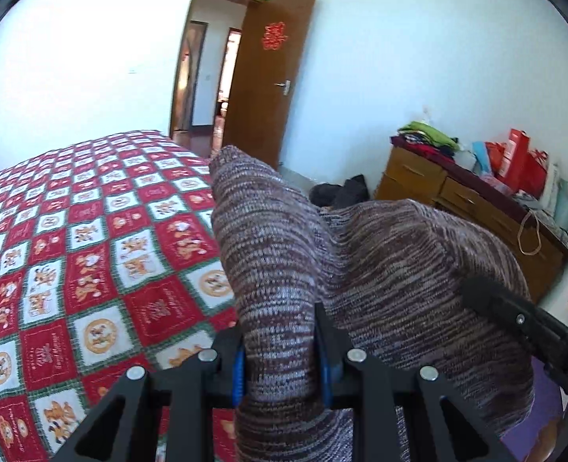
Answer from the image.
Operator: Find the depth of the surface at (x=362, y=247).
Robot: 14.7 centimeters
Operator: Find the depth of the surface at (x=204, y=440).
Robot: 3.9 centimeters
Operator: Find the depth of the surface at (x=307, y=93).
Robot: 195.1 centimeters
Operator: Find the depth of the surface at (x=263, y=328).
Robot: 7.8 centimeters
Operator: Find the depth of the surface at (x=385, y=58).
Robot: 135.6 centimeters
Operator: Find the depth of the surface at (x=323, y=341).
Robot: 7.9 centimeters
